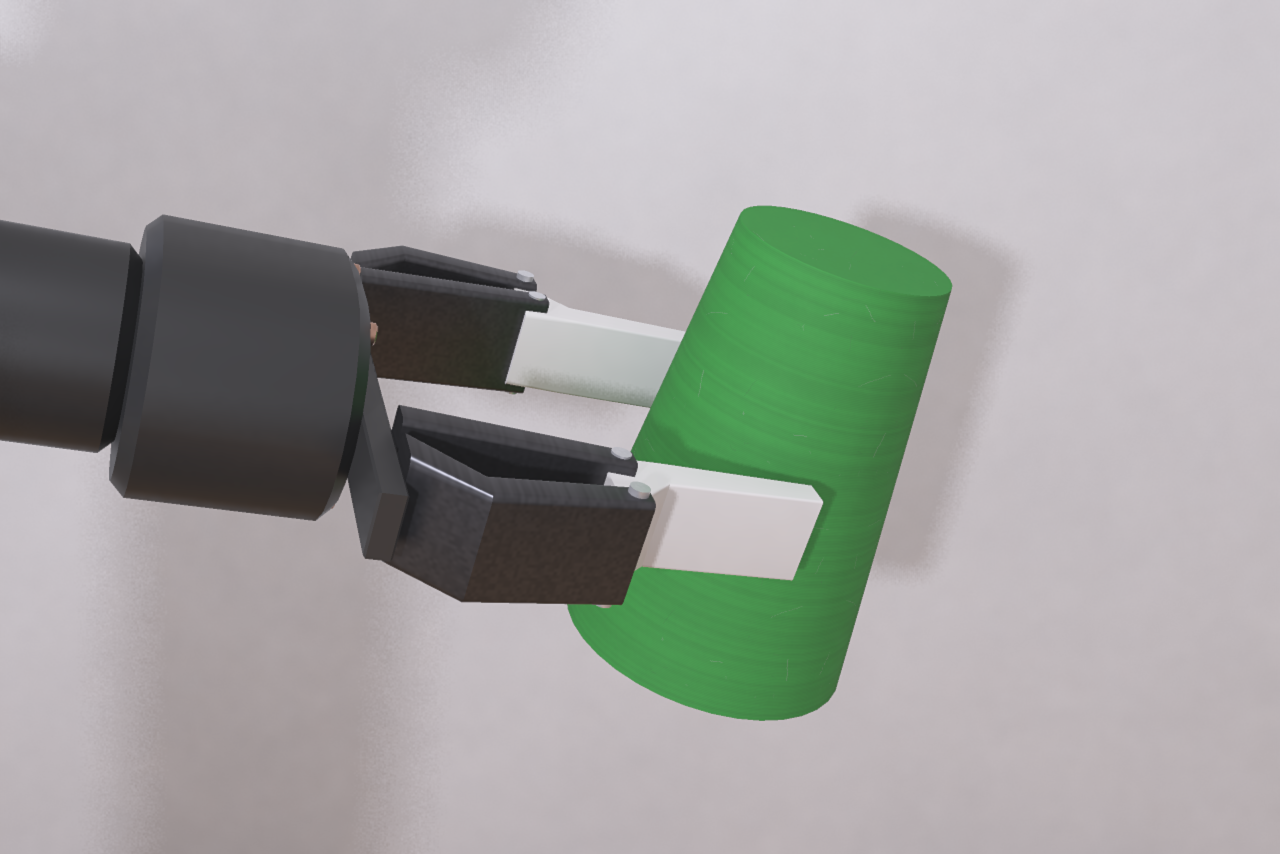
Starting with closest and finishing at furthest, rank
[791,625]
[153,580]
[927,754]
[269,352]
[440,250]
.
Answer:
[269,352], [791,625], [440,250], [153,580], [927,754]

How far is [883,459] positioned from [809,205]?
24.0 cm

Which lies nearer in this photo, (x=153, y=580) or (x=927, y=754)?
(x=153, y=580)

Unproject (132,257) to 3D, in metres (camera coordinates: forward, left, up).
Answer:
(0.310, 0.106, 0.035)

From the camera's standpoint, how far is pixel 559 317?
15.32 inches

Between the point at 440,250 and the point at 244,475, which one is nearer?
the point at 244,475

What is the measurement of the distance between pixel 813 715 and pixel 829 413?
0.354 meters

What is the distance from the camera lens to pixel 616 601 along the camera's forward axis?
30.9cm

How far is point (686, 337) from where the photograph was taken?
365mm

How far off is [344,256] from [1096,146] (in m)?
0.345

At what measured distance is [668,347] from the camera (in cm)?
40.1

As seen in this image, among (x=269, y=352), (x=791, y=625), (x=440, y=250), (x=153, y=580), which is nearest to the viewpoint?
(x=269, y=352)

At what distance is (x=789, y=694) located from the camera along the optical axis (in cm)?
37.0

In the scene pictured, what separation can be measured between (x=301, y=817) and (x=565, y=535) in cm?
44.3

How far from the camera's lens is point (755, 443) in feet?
1.134

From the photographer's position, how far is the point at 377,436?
303 millimetres

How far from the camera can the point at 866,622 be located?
650 mm

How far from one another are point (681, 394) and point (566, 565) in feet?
0.242

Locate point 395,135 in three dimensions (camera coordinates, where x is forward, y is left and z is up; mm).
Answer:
(562, 93, 110)

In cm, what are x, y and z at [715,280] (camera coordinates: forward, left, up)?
(35.7, -1.8, 3.5)

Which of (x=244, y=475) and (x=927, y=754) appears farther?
(x=927, y=754)

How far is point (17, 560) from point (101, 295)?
14.69 inches

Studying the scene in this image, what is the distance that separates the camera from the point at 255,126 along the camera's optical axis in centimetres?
55.9
